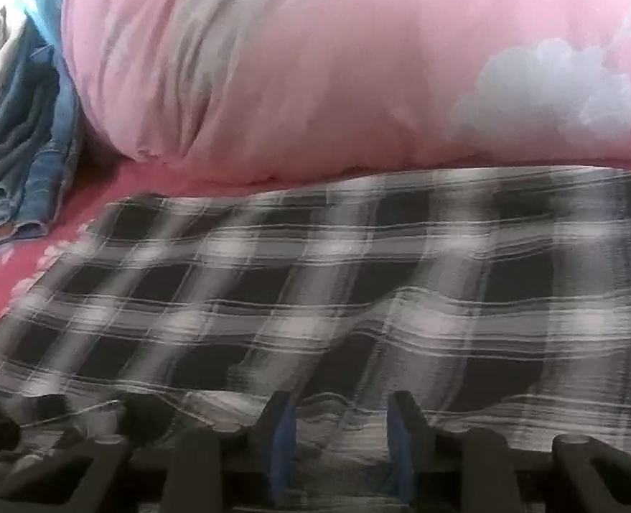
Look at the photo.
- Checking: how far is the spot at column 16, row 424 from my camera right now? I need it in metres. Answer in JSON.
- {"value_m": 0.226}
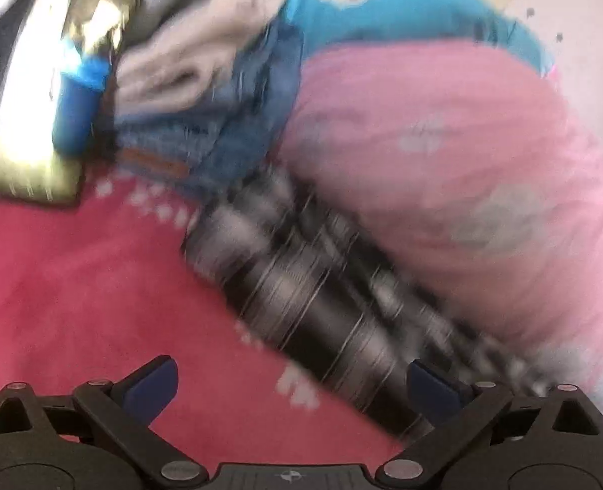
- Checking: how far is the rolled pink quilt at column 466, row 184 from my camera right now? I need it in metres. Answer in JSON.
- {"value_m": 0.310}
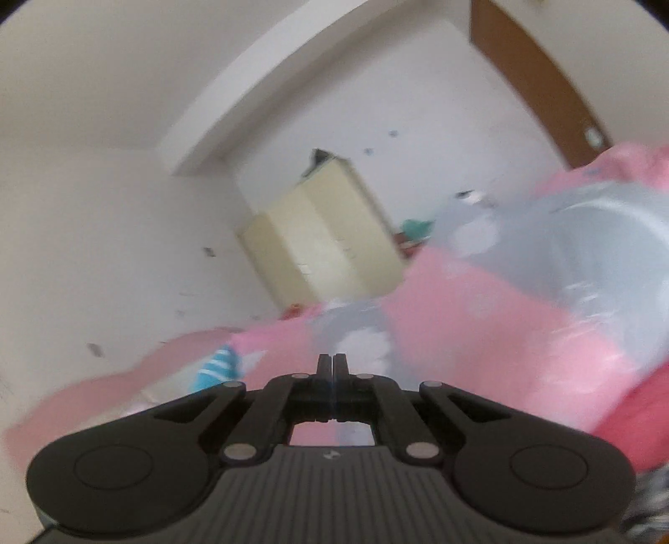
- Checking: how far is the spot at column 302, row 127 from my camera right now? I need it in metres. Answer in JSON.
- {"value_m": 2.502}
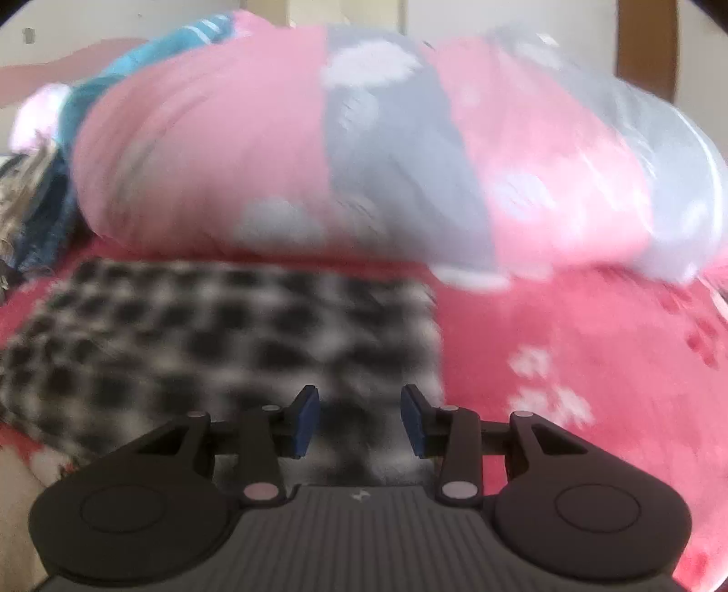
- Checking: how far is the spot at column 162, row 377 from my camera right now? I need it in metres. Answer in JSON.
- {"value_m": 0.237}
